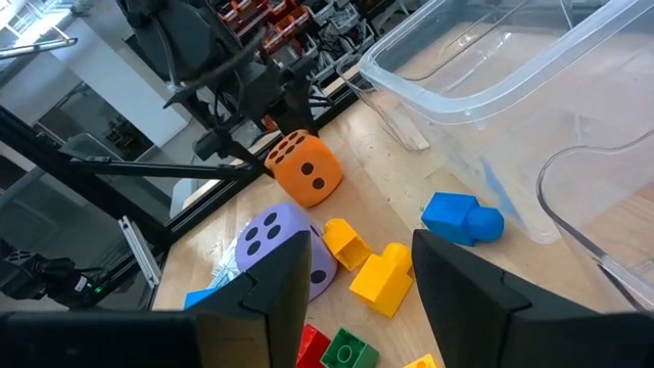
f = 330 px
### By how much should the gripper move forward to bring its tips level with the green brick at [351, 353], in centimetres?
9.6 cm

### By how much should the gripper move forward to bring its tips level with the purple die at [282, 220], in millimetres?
200 mm

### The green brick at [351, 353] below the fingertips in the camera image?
yes

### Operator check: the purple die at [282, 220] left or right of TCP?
left

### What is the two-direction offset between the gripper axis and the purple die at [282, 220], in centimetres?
5.7 cm left, 9.1 cm down

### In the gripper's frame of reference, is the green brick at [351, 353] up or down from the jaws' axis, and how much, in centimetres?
15.3 cm down

